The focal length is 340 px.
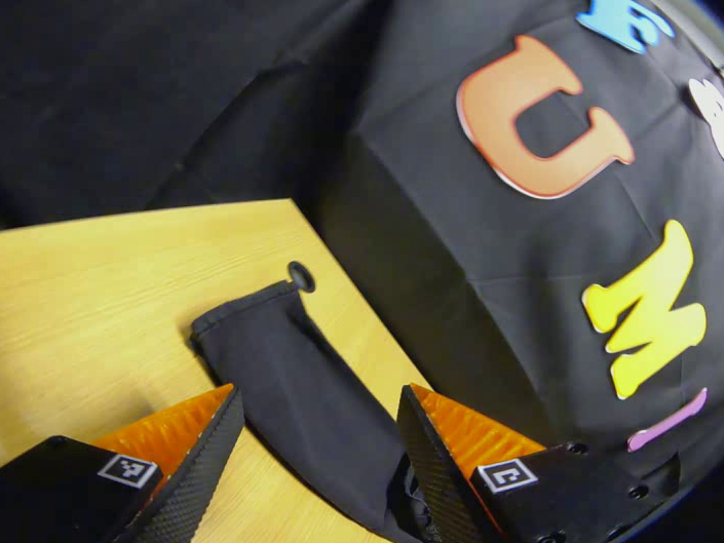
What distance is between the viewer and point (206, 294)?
0.28 m

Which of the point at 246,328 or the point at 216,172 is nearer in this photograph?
the point at 246,328

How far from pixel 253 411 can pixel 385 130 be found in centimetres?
47.9

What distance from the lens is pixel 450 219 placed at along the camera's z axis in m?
0.51

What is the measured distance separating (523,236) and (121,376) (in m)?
0.55

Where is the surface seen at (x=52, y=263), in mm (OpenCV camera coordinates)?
(-217, -4, 155)

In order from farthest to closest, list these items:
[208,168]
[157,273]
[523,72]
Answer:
1. [208,168]
2. [523,72]
3. [157,273]

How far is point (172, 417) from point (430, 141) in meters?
0.52

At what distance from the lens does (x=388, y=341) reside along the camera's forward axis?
572 millimetres

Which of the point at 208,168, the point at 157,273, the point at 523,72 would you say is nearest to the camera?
the point at 157,273

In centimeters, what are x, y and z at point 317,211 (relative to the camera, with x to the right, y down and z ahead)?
(-7.8, -12.0, 56.9)

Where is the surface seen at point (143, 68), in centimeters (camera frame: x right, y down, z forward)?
(-32.9, -35.7, 32.7)

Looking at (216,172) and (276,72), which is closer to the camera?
(276,72)

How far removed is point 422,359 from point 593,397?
39.1 centimetres

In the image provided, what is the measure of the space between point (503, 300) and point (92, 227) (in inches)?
22.23

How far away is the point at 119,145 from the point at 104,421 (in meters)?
0.54

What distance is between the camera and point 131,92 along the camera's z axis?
0.35m

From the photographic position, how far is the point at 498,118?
452 mm

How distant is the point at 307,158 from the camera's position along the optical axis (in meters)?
0.54

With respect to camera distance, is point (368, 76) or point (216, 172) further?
point (216, 172)

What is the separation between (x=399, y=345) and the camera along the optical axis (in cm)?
60.6

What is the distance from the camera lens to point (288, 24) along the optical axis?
38.4cm

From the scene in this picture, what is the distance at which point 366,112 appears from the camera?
1.572 ft
